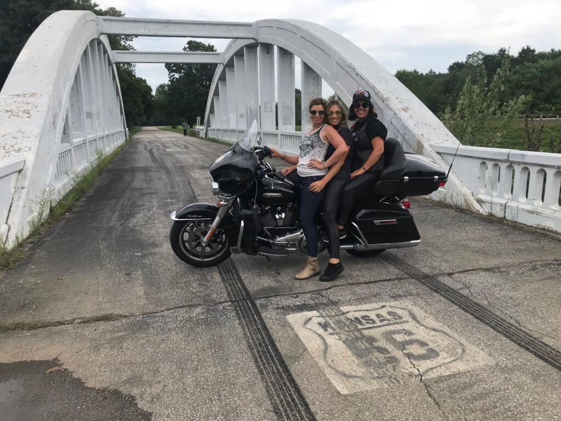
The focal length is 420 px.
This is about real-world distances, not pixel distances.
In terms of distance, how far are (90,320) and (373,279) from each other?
2451mm

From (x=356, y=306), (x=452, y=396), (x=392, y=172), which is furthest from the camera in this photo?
(x=392, y=172)

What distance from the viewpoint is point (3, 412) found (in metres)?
2.22

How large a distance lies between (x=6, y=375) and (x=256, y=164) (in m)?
2.40

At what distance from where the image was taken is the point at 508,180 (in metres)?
5.89

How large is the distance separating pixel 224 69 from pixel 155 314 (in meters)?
27.3

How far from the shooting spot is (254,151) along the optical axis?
12.9 ft

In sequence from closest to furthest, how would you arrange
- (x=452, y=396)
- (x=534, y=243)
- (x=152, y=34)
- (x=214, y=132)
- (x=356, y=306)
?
(x=452, y=396) → (x=356, y=306) → (x=534, y=243) → (x=152, y=34) → (x=214, y=132)

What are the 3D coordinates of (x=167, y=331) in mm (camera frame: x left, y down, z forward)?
(816, 871, 3045)

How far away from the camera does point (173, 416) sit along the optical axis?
2170 millimetres

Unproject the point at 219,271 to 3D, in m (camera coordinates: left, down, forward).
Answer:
(0.61, 0.61, 4.25)

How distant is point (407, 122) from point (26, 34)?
3544cm

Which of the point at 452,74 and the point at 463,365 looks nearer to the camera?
the point at 463,365

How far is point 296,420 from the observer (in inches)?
83.8

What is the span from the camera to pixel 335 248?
3.94 metres

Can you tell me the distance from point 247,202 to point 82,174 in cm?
684

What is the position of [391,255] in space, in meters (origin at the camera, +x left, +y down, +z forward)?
(-1.24, 0.50, 4.71)

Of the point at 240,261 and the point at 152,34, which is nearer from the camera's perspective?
the point at 240,261

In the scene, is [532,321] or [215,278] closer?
[532,321]

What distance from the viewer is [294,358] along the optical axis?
2680mm

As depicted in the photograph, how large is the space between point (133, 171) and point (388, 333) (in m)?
10.7

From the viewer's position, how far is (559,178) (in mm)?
5125

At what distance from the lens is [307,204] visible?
3836mm
